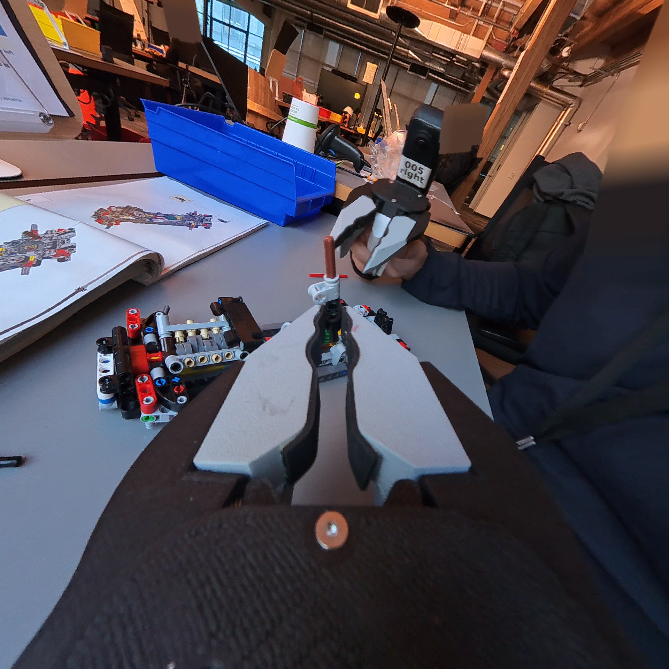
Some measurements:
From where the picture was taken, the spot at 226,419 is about 0.075 m away.
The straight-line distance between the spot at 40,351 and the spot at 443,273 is 0.442 m.
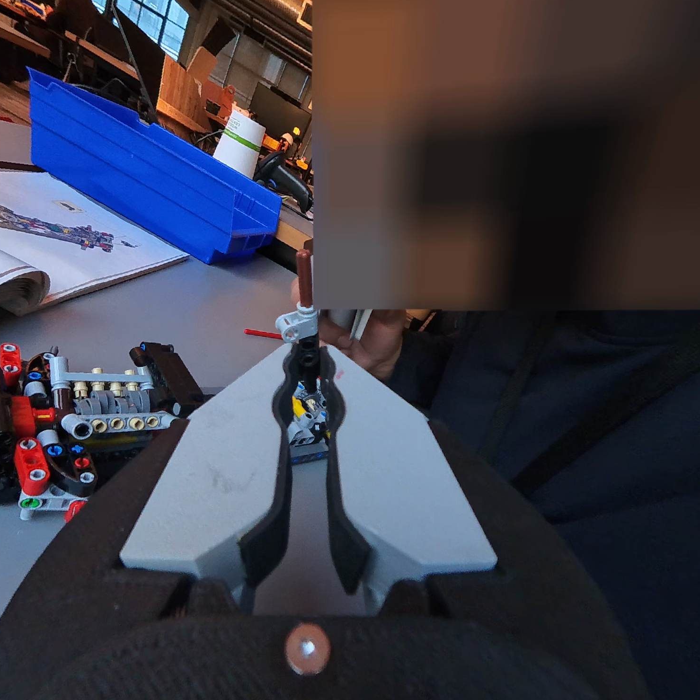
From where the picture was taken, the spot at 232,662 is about 0.043 m away.
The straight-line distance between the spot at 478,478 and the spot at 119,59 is 4.299 m.
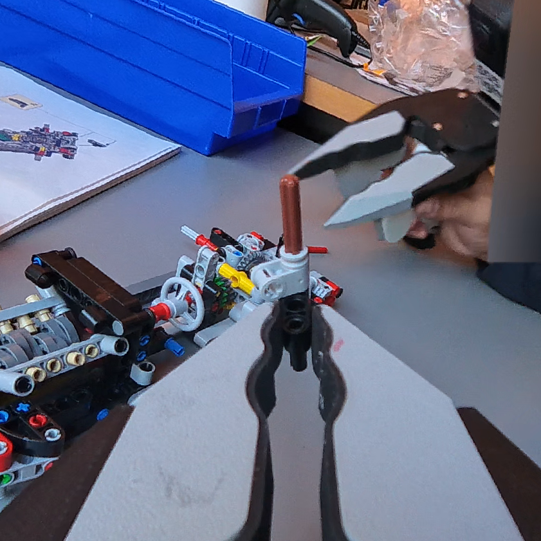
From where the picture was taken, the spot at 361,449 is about 0.081 m away.
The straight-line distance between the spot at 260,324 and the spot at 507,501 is 0.065 m.
